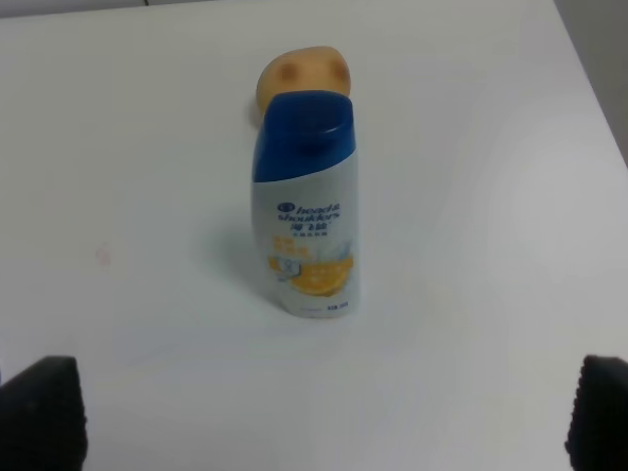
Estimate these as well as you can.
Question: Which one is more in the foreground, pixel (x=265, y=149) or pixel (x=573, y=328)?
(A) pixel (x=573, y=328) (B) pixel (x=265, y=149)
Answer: B

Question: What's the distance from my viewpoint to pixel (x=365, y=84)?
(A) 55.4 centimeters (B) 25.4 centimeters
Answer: A

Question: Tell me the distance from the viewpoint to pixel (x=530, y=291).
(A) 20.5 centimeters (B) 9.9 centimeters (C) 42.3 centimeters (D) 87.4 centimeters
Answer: C

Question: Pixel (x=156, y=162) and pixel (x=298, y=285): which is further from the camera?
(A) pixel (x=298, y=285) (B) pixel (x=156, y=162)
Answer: B

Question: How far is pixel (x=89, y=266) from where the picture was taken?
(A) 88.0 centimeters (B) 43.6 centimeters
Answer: B

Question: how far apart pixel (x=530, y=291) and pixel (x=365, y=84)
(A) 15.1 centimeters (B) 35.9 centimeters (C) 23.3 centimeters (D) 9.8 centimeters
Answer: C

